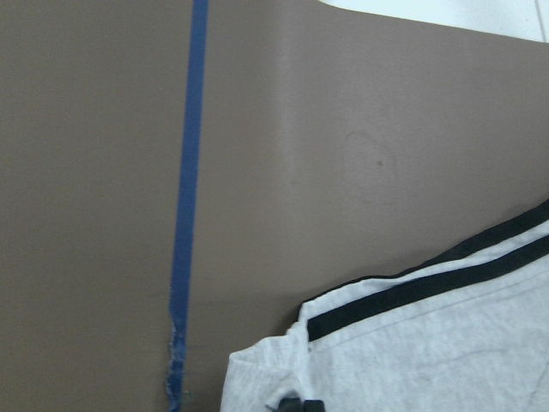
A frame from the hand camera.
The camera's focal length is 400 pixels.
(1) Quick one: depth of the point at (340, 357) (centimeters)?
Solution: around 21.7 cm
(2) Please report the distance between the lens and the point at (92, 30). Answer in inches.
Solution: around 9.4 in
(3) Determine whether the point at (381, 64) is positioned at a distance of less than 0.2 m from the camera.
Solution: no
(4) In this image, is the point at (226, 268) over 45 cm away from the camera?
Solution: no
